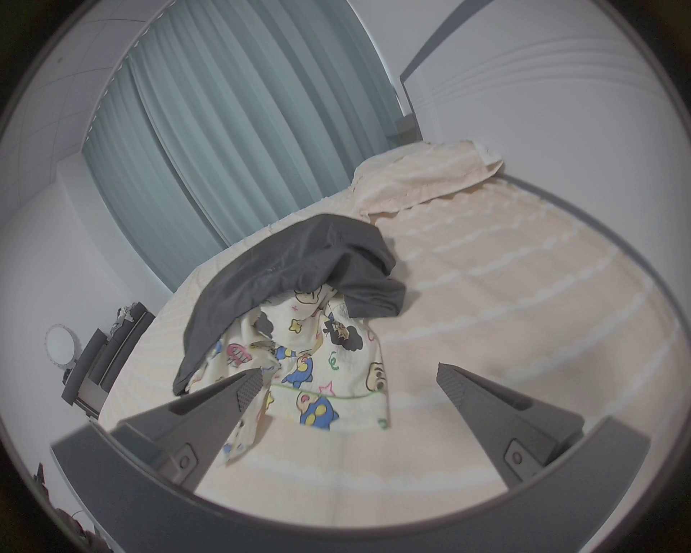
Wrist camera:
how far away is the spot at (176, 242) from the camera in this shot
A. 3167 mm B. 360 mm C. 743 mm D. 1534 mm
D
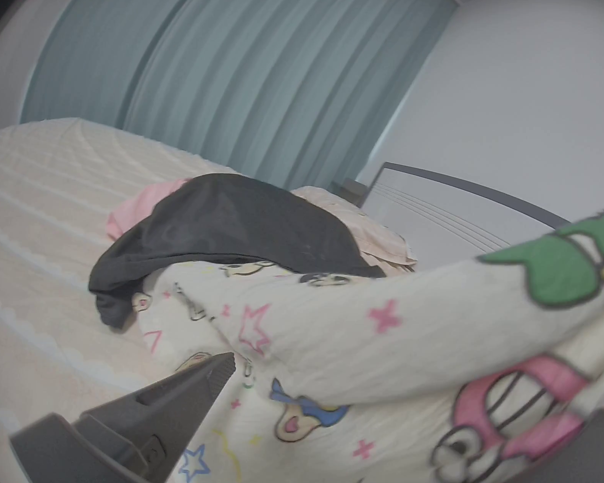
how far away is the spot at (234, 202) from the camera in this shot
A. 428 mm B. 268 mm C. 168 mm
B
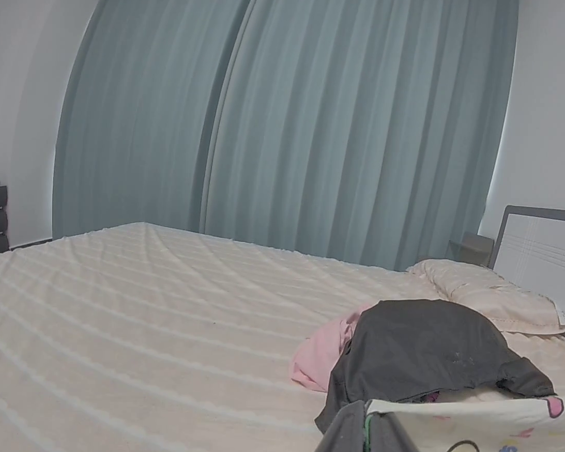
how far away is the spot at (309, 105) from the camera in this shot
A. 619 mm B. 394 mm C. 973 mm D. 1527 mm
D
